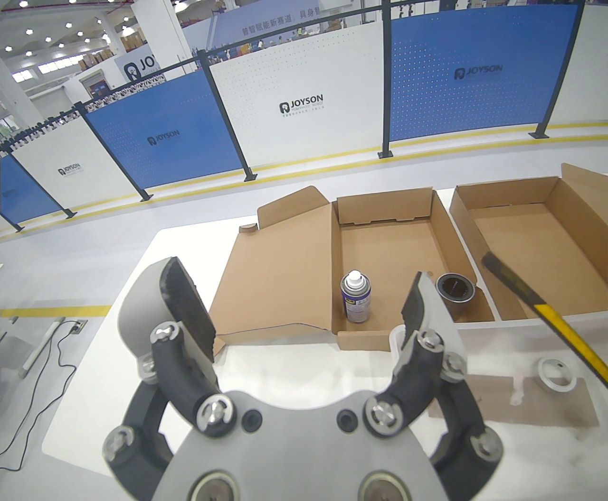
What's the length of the vector from the small spray can at <357, 299> to the point at <498, 317> in feet?
0.8 ft
Which would the camera see as farther away: the point at <401, 281> or the small spray can at <357, 299>?
the point at <401, 281>
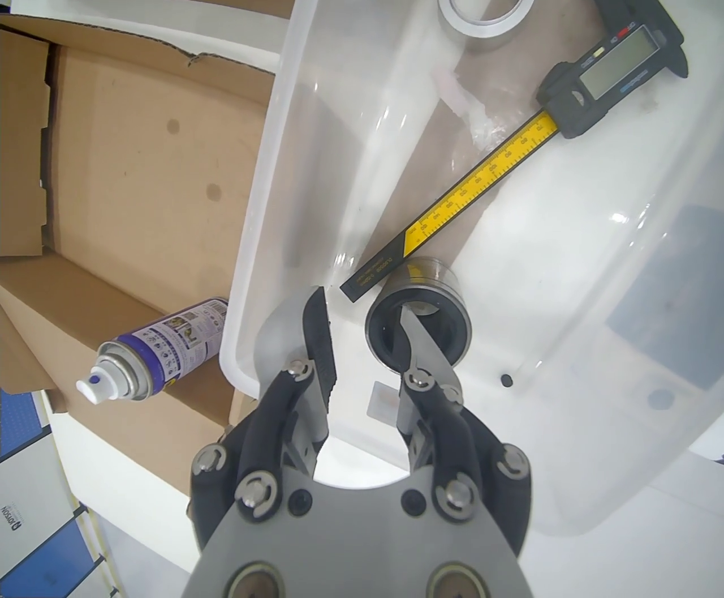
What's the length of the vector from the blue-labelled spray can at <165, 345> to the digital caliper at <481, 175> in feet?
0.7 ft
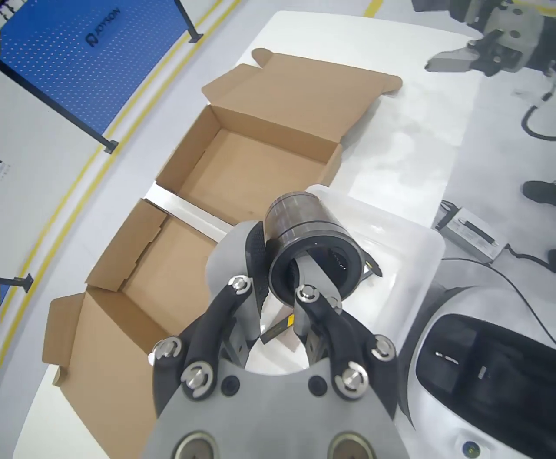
What's the length of the vector from the dark metal cylindrical bearing at <310, 244> to the point at <69, 104> in feet?
8.0 ft
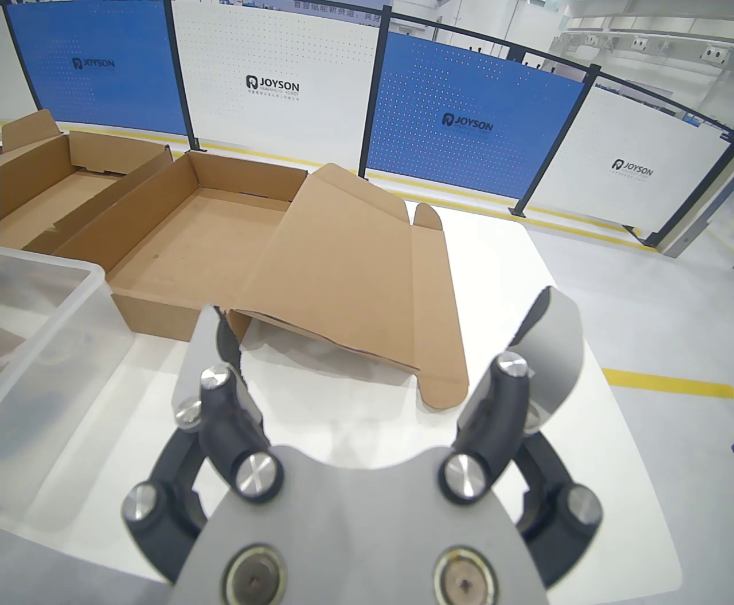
What's the length of the vector from the point at <487, 185> to the point at <160, 368> in feet?
8.7 ft
